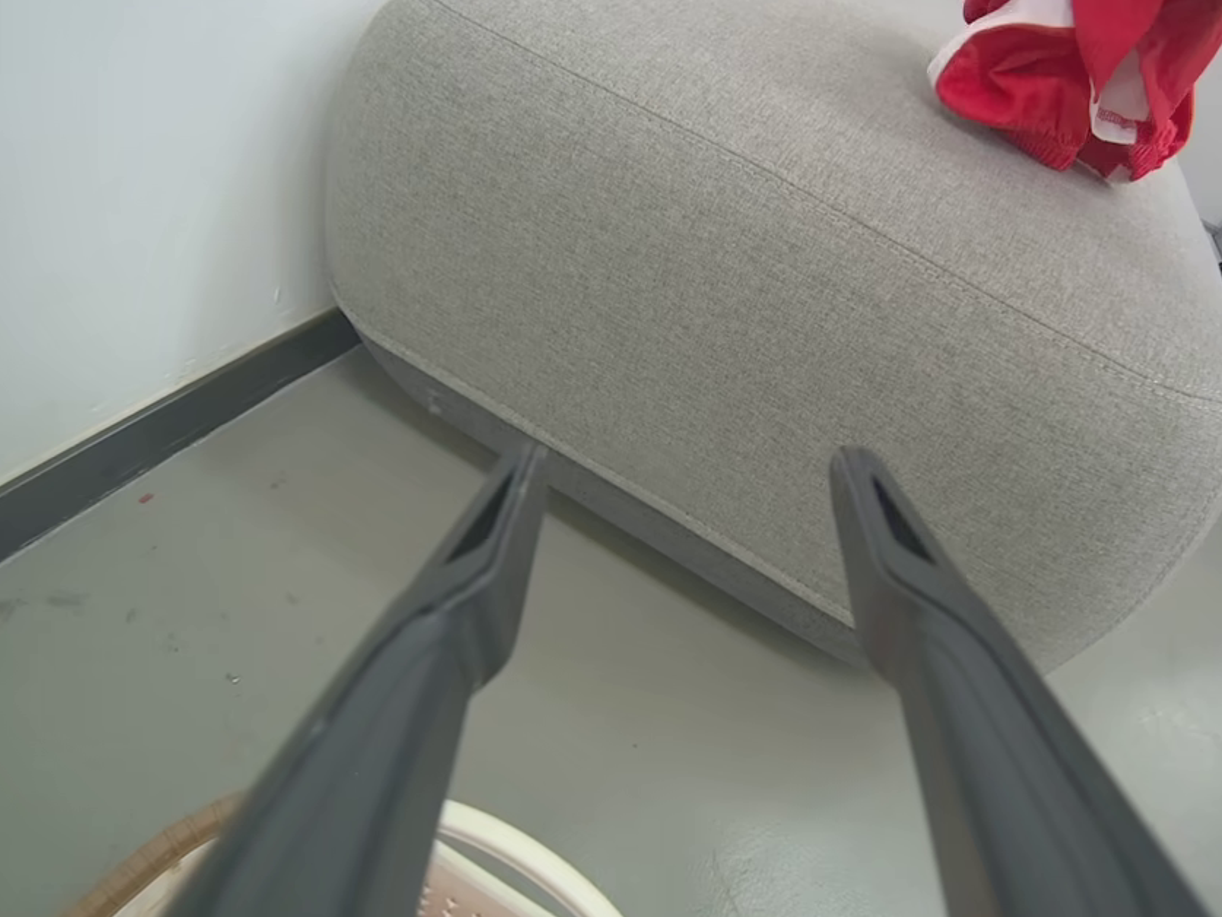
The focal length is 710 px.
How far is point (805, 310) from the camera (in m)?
0.352
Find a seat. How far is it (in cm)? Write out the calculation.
Location: (773, 250)
Endpoints: (385, 7), (1220, 509)
Span in pixels = sqrt((1220 - 385)^2 + (509 - 7)^2) = 974 px
Real span ≈ 52.0 cm
Depth = focal length * real span / span in pixels = 710 * 52.0 / 974 = 37.9 cm
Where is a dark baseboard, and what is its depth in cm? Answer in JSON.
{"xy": [43, 501], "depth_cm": 40.1}
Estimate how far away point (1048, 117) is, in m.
0.371
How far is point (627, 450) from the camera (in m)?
0.431
